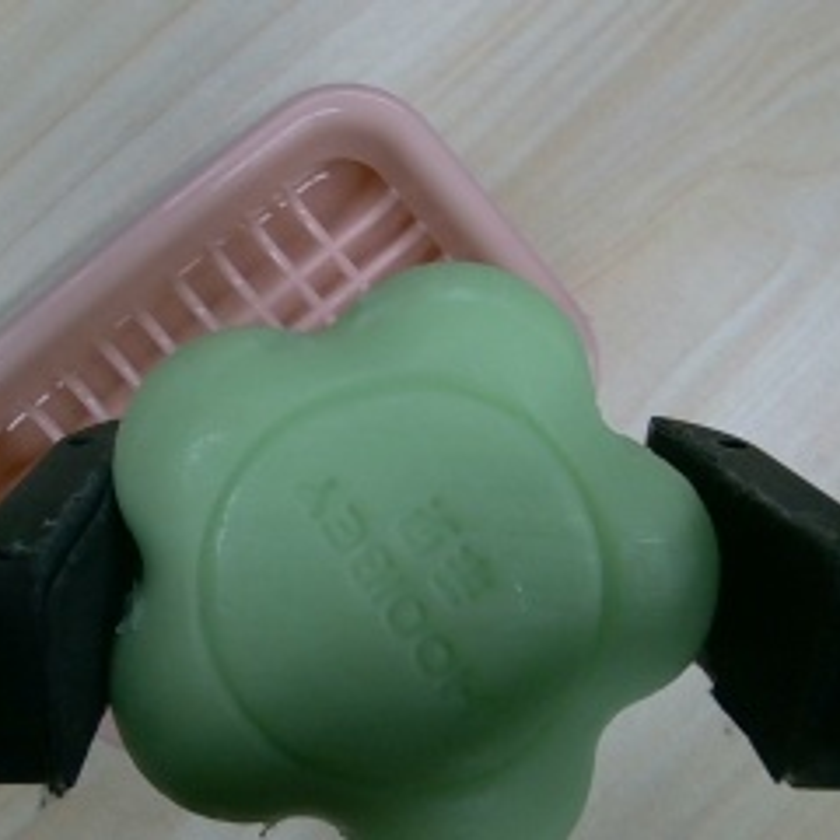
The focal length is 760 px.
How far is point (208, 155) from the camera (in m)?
0.17
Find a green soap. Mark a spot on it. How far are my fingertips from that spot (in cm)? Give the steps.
Where the fingertips would meet: pixel (394, 470), depth ≈ 11.4 cm
Green soap: pixel (428, 586), depth ≈ 7.0 cm
Ahead = object depth − fingertip depth = 7.0 − 11.4 = -4.4 cm
Right of the fingertips ≈ 0.0 cm
Down from the fingertips ≈ 0.8 cm
Distance = √(ahead² + right² + down²) = √((-4.4)² + 0.0² + 0.8²) = 4.5 cm
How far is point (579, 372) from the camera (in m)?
0.08
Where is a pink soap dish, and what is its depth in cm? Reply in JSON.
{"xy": [337, 201], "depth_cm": 16.1}
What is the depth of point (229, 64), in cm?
17.5
